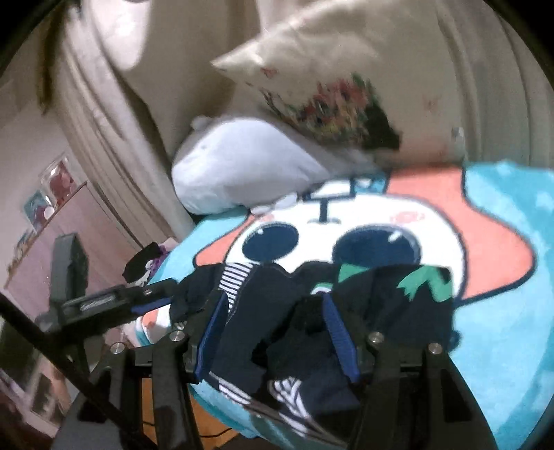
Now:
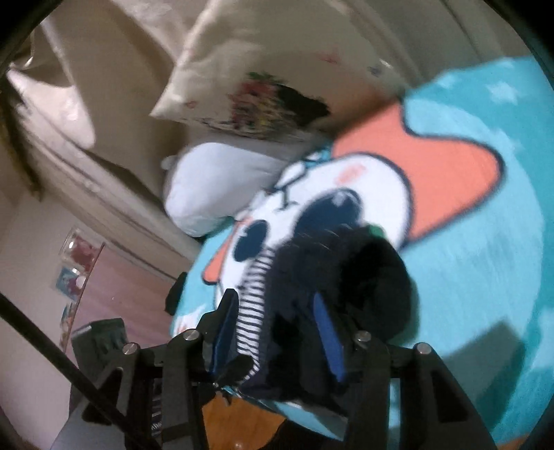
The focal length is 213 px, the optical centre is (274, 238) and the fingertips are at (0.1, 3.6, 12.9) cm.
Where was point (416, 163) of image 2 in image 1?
[471, 231]
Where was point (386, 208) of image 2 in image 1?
[442, 262]
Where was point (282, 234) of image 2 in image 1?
[314, 248]
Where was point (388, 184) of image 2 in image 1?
[446, 240]
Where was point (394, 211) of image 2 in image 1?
[450, 267]
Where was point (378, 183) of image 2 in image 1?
[437, 236]
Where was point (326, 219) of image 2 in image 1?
[380, 252]
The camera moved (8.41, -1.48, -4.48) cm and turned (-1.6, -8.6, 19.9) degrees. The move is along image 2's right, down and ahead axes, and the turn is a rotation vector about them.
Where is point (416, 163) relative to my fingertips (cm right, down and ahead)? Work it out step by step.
In image 1: (471, 231)
Lens distortion: too large to triangulate
Depth by eye: about 16.8 cm
Right of the camera: about 14.3 cm
Down from the camera: about -7.6 cm
Offset = (right, down, depth) - fingertips = (14.3, -7.6, 16.8) - (0.1, 3.6, 12.9) = (14.2, -11.2, 3.9) cm
Between the fingers? no
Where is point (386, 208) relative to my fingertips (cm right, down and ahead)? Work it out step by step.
In image 1: (442, 262)
Lens distortion: too large to triangulate
Depth by eye: about 17.6 cm
Right of the camera: about 10.4 cm
Down from the camera: about -2.8 cm
Offset = (right, down, depth) - fingertips = (10.4, -2.8, 17.6) - (0.1, 3.6, 12.9) = (10.3, -6.4, 4.7) cm
Between the fingers? no
